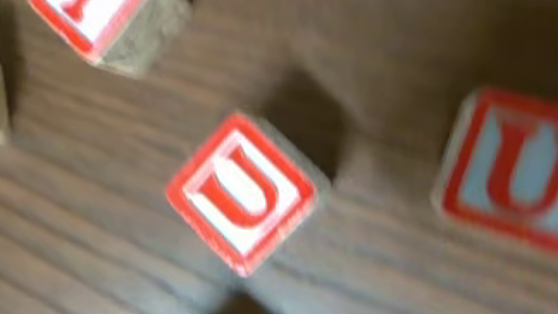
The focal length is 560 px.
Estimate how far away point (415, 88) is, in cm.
15.7
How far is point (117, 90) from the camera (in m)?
0.186
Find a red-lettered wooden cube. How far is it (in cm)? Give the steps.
Position in the image: (533, 150)
Endpoints: (505, 235), (548, 104)
Apparent size = sqrt((548 - 505)^2 + (235 - 104)^2) = 138 px
Physical size: about 3.0 cm
Distance from the camera = focal length * physical size / apparent size = 560 * 3.0 / 138 = 12.2 cm
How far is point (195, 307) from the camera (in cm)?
17.8
